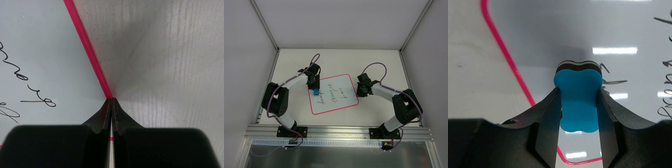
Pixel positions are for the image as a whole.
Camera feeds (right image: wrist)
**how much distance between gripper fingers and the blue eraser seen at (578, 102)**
11 millimeters

